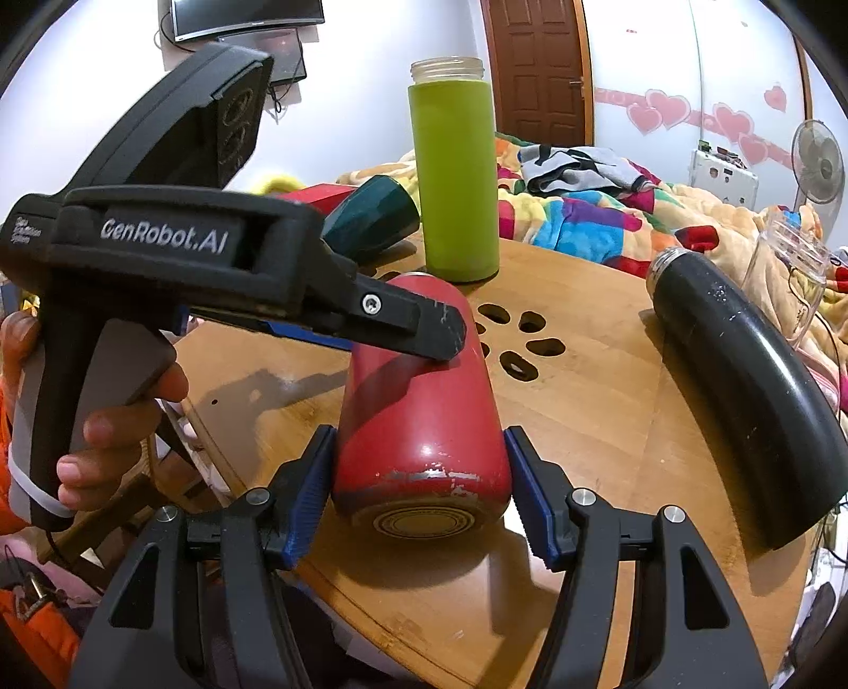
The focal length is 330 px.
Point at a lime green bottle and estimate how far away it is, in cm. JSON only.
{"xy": [451, 111], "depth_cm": 17.7}
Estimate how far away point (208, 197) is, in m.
0.05
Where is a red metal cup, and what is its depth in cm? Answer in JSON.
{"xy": [422, 467], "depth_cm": 8.5}
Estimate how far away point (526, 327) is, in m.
0.23
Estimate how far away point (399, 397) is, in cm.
10.3
